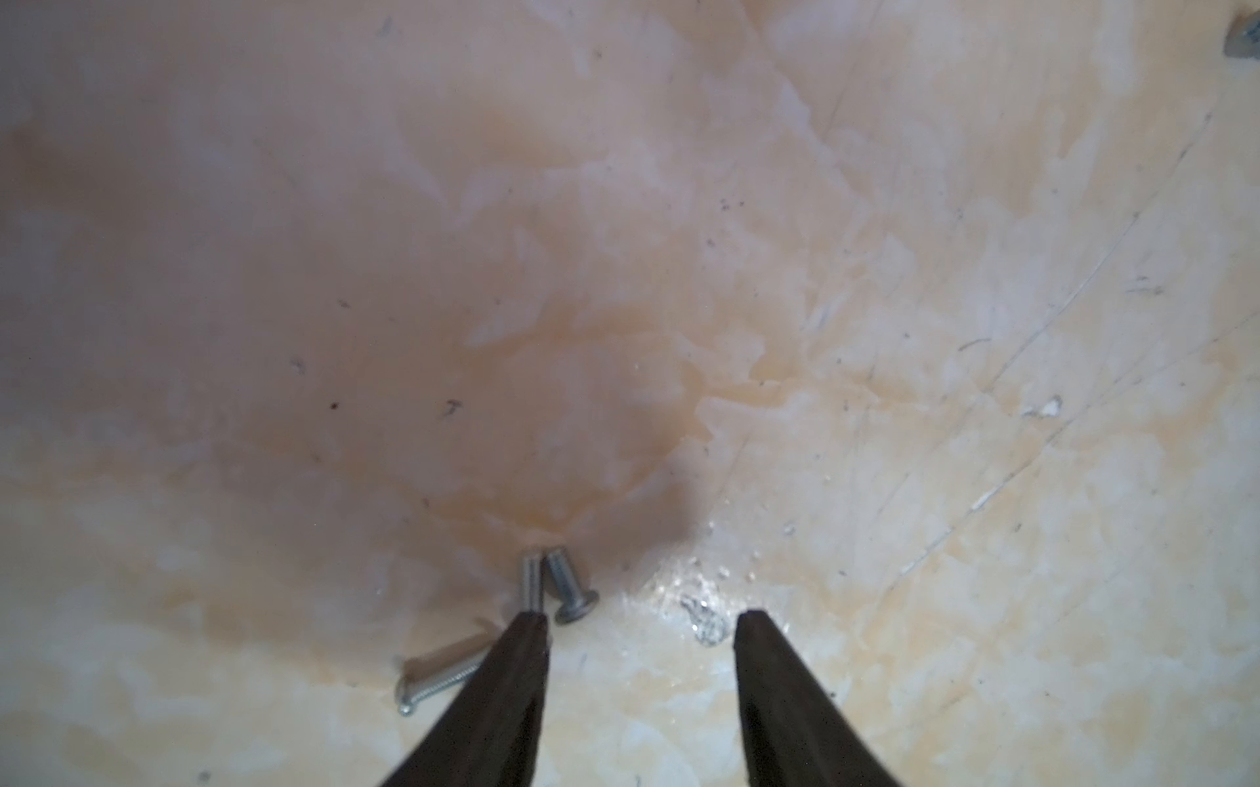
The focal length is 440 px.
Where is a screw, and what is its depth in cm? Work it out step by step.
Pixel: (579, 599)
Endpoints: (567, 554), (578, 619)
Span in pixels = √((578 − 567)² + (619 − 554)²) = 66 px
Physical span ≈ 1.7 cm
Distance from the camera = focal length × physical span / span in pixels = 440 × 1.7 / 66 = 11.3 cm
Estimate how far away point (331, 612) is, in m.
0.100
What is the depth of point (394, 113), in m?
0.089
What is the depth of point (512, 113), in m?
0.093
